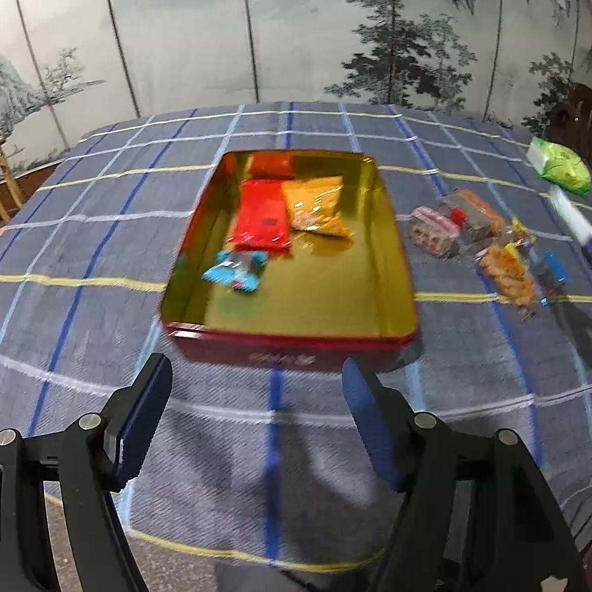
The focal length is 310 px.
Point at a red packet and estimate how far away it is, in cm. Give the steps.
Pixel: (263, 225)
Edge pixels: (238, 213), (287, 217)
Span in the image = sqrt((287 - 238)^2 + (217 - 213)^2) = 49 px
True span: about 5.1 cm
Depth = focal length * true span / span in the image = 310 * 5.1 / 49 = 32.3 cm
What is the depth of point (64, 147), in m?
1.253
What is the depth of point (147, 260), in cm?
30.8
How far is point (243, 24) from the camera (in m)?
0.803
